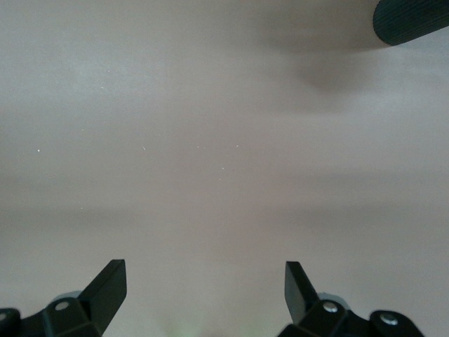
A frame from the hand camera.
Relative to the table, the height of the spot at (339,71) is 0.0cm.
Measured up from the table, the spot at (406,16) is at 10.3cm.
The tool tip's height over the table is 40.6cm.
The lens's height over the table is 55.4cm.
